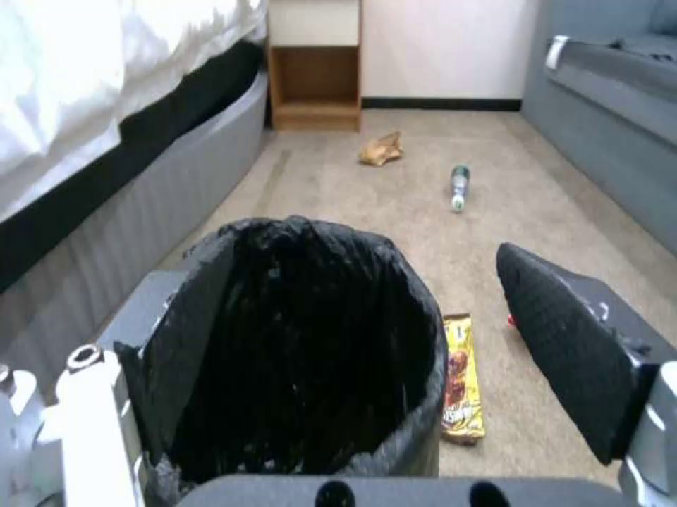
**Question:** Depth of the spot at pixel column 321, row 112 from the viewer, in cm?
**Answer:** It's 152.0cm away.

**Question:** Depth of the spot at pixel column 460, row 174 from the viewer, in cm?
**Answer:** That's 105.9cm.

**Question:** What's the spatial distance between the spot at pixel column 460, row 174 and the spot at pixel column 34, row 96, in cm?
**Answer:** It's about 99.3cm.

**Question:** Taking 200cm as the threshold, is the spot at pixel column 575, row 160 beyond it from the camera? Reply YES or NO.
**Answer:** NO

